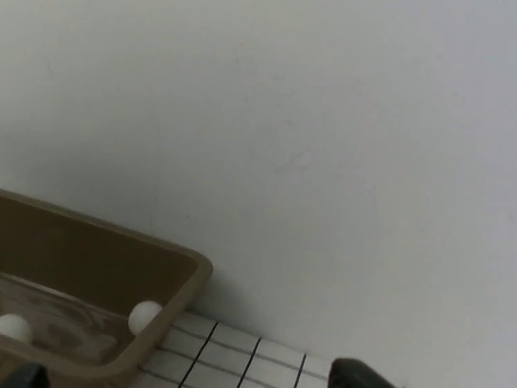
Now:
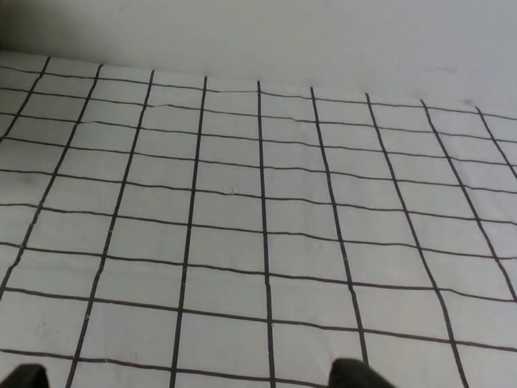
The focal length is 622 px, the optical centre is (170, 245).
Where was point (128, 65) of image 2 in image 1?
[283, 343]
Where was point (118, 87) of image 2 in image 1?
[271, 369]
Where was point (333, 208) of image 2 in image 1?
out of view
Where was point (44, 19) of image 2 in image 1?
[219, 292]
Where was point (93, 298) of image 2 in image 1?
out of view
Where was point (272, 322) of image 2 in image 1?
out of view
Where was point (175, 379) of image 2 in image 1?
out of view
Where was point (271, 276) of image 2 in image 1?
out of view
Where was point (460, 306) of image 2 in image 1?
out of view
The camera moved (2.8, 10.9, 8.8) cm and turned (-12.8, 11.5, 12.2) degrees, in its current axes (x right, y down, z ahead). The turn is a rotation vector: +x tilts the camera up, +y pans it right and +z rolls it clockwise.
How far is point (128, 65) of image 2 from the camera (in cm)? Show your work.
In image 1: (283, 343)
Lens distortion: small
Without the rotation = (283, 343) rotated by (12.8, -11.5, -12.2) degrees = (160, 191)
Shift in y = 191 - 65 = 126 px
Pixels from centre = 191 - 245 = -54 px
Depth = (focal length * move down - pixels from centre * move ahead) / shift = (622 * 10.9 - (-54) * 8.8) / 126 = (6779.8 - (-475.2)) / 126 = 7255 / 126 = 57.6 cm
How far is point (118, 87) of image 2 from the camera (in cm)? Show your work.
In image 1: (271, 369)
Lens distortion: small
Without the rotation = (271, 369) rotated by (12.8, -11.5, -12.2) degrees = (154, 218)
Shift in y = 218 - 87 = 131 px
Pixels from centre = 218 - 245 = -27 px
Depth = (focal length * move down - pixels from centre * move ahead) / shift = (622 * 10.9 - (-27) * 8.8) / 131 = (6779.8 - (-237.6)) / 131 = 7017.4 / 131 = 53.6 cm
